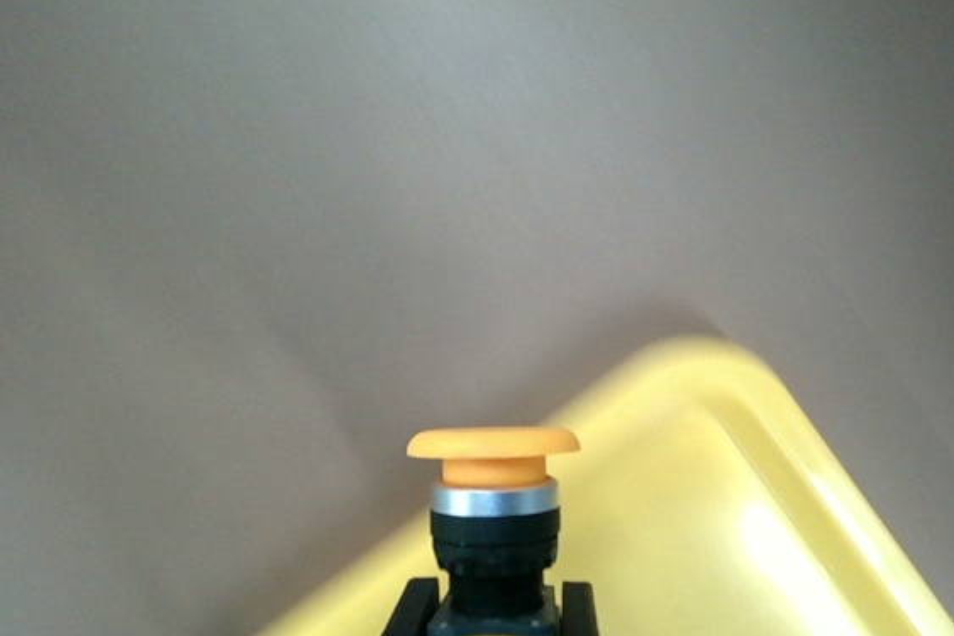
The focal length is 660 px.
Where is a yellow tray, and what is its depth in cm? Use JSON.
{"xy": [732, 552], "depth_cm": 26.2}
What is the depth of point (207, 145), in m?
0.249
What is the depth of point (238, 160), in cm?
25.0
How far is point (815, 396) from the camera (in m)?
0.255
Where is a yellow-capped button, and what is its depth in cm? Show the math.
Location: (495, 455)
Edges: (493, 428), (493, 487)
Apparent span = 487 - 428 = 59 px
Actual span ≈ 1.3 cm
Distance = focal length × actual span / apparent span = 660 × 1.3 / 59 = 14.5 cm
